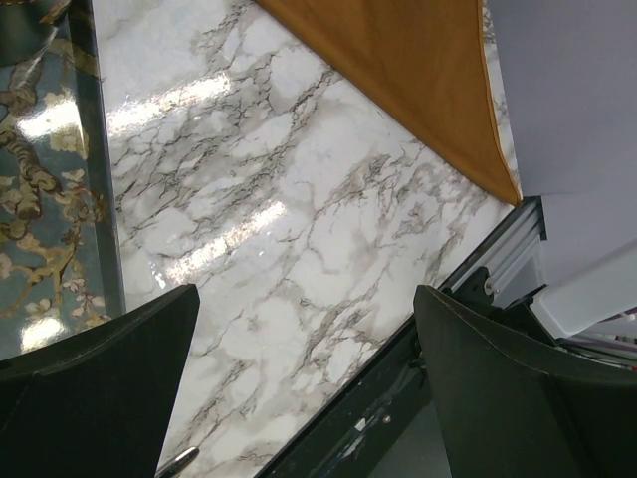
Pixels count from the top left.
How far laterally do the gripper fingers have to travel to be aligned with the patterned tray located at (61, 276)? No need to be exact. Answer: 0.17 metres to the left, more or less.
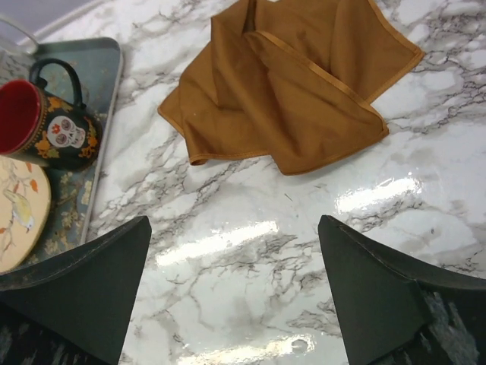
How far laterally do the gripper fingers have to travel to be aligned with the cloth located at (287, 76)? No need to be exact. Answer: 0.06 metres to the right, more or less.
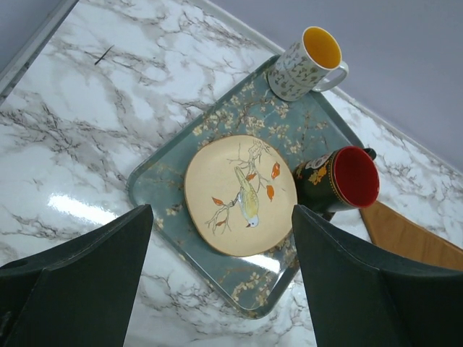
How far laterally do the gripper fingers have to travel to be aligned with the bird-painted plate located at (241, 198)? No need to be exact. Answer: 0.02 metres to the right, more or less.
